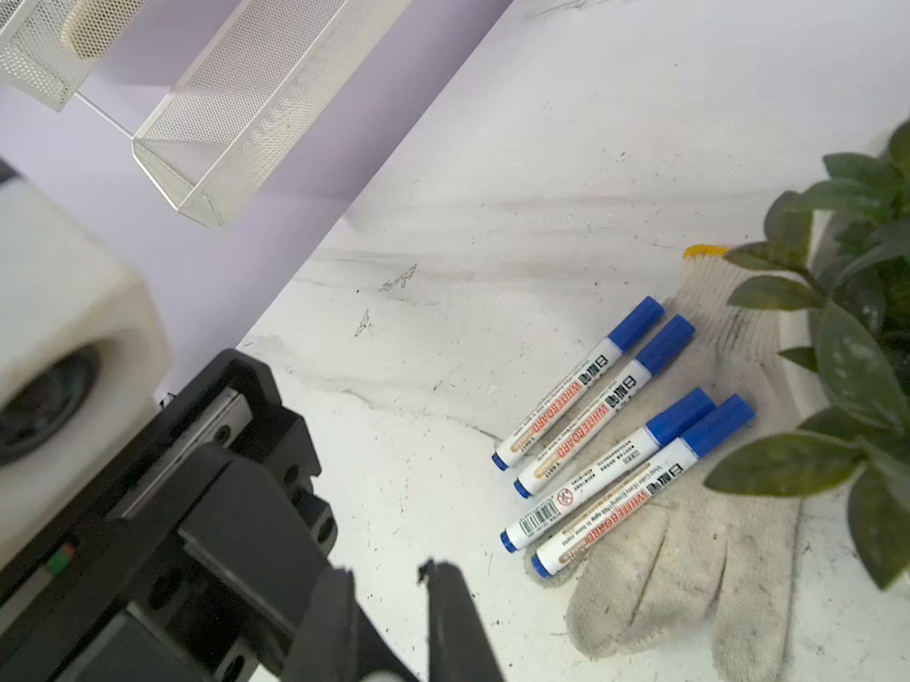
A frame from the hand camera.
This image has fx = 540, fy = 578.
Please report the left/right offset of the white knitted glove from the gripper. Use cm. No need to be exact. 16 cm to the right, more or less.
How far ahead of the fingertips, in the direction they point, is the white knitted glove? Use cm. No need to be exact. Approximately 12 cm.
